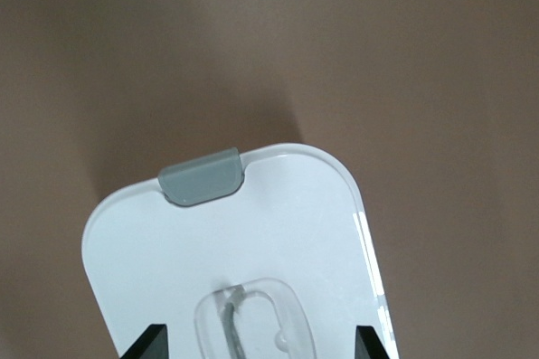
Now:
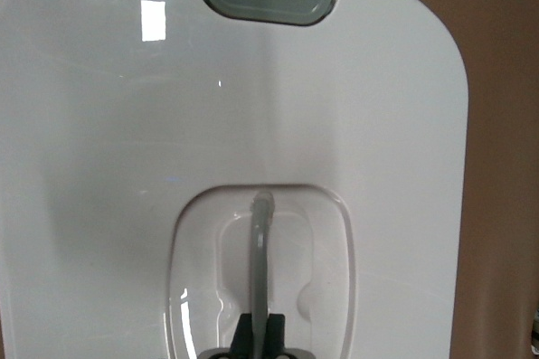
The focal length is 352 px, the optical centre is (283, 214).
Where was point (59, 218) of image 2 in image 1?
out of view
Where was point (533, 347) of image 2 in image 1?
out of view
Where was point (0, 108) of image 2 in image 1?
out of view
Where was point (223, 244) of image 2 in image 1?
out of view
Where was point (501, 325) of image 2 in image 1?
out of view
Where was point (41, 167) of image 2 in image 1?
out of view
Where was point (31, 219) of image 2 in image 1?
out of view
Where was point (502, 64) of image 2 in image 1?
out of view
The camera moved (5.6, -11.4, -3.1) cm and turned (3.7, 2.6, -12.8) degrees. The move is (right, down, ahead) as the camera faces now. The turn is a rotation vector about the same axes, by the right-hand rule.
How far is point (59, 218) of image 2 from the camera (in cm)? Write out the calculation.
Same point in image 1: out of view, so can't triangulate
Depth ≈ 15.2 cm
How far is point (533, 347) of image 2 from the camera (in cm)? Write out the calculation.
Same point in image 1: out of view, so can't triangulate
Depth ≈ 50.5 cm
